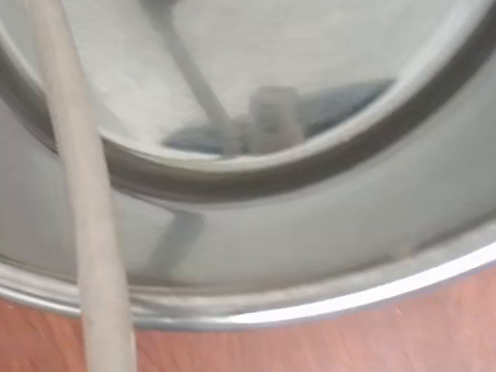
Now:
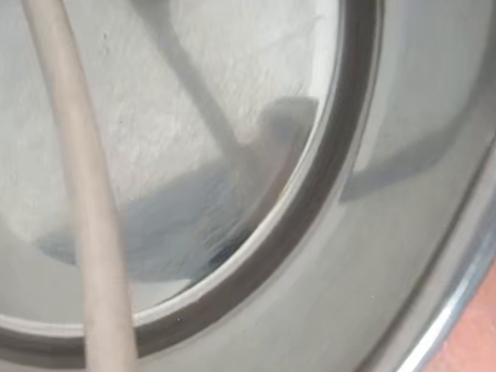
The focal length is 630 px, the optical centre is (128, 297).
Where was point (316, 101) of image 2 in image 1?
out of view
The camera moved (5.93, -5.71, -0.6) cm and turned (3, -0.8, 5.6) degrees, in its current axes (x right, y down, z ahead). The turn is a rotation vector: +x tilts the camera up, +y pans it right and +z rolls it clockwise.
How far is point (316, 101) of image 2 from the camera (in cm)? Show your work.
In image 1: out of view, so can't triangulate
Estimated depth: about 24.4 cm
